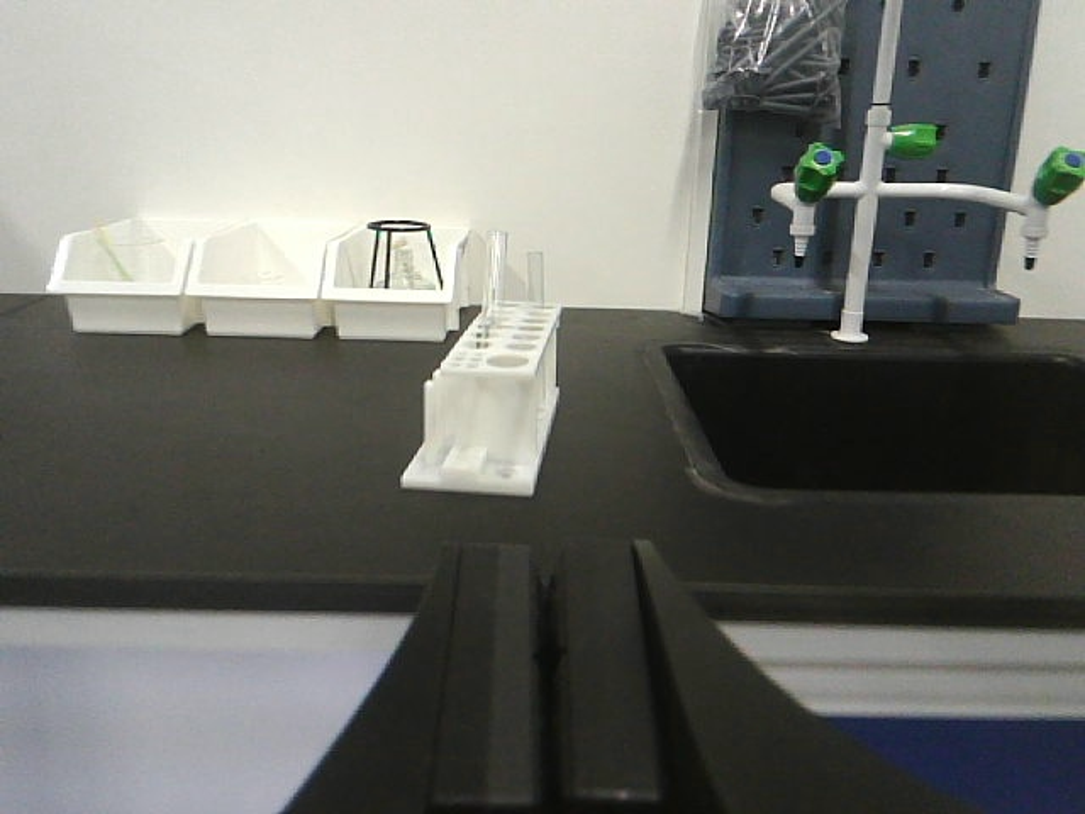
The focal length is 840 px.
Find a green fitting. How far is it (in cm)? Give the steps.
Pixel: (819, 165)
Edge pixels: (802, 201), (828, 148)
Size in the image = √((828 - 802)² + (201 - 148)²) = 59 px
True size ≈ 5.6 cm
Distance = focal length × true size / size in the image = 840 × 5.6 / 59 = 79.7 cm
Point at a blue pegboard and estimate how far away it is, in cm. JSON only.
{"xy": [967, 50], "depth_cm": 109.5}
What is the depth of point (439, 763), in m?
0.076
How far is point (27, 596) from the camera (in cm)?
49.6
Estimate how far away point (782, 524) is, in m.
0.580
